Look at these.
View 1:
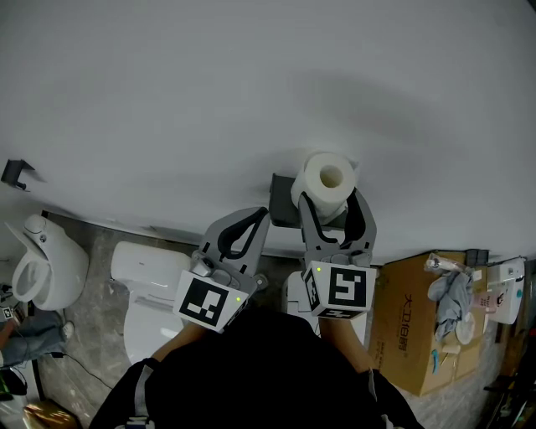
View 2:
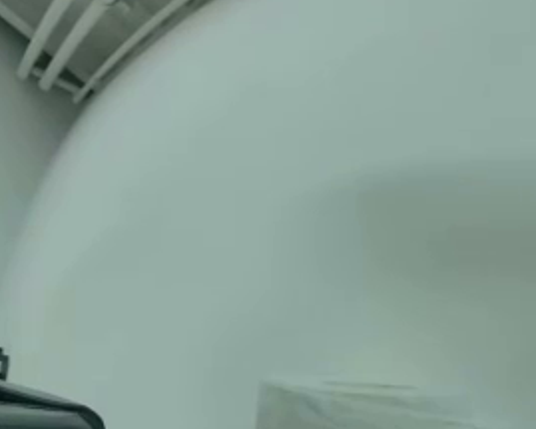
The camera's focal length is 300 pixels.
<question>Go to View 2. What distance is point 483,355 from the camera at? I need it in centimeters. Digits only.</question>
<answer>11</answer>
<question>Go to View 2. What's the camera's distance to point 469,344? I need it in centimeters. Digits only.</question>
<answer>12</answer>
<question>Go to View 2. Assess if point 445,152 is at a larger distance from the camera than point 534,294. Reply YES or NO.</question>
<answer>YES</answer>
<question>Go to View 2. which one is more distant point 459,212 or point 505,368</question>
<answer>point 459,212</answer>
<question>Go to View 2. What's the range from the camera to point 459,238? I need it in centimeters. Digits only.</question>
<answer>15</answer>
